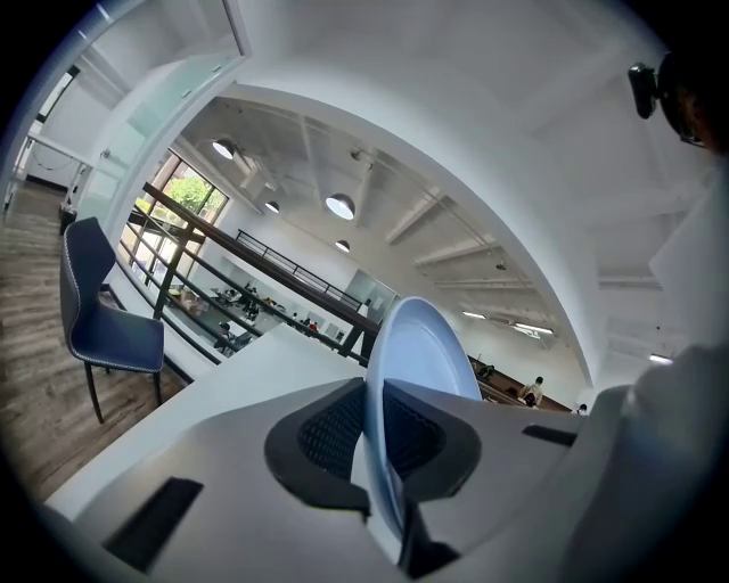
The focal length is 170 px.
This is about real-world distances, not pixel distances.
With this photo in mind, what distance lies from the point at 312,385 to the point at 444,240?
5190 millimetres

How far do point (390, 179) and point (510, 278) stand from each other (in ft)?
13.266

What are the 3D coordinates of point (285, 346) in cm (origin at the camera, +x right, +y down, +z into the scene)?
(-31.5, 21.4, 64.6)

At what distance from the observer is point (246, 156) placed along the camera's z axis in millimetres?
2991

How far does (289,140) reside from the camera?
10.510 feet

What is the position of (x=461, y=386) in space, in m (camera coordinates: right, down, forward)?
(0.127, 0.120, 0.189)

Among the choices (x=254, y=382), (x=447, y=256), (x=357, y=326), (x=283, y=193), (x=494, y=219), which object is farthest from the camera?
(x=283, y=193)

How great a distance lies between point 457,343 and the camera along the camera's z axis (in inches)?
7.69

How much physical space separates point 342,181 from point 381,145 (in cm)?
378.7

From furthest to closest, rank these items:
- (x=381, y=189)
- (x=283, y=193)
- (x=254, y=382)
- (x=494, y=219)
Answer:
(x=283, y=193)
(x=381, y=189)
(x=494, y=219)
(x=254, y=382)

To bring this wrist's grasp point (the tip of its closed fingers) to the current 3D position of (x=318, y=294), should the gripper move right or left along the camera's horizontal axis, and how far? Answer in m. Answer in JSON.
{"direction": "left", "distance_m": 0.267}

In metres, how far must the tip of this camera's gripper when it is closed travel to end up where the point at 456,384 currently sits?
0.151

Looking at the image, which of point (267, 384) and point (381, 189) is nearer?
point (267, 384)

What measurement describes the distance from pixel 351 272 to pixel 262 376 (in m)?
6.276

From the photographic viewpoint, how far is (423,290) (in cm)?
693.4

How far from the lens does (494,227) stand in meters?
1.216

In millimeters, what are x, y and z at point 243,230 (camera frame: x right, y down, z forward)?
(-4779, -2535, 5817)

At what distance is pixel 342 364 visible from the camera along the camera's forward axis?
0.805 m

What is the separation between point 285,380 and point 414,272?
22.543 ft

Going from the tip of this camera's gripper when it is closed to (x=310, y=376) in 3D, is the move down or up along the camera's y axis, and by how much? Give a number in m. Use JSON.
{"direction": "down", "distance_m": 0.238}

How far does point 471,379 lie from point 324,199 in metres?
6.570

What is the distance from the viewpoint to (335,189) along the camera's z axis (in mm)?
4770

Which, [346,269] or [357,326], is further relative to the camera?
[346,269]

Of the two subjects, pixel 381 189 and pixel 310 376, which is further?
pixel 381 189

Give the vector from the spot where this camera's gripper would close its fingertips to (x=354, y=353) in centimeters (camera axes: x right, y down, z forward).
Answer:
(-6.1, 31.7, 92.5)

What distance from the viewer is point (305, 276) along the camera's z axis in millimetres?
6349

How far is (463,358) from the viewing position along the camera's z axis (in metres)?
0.196
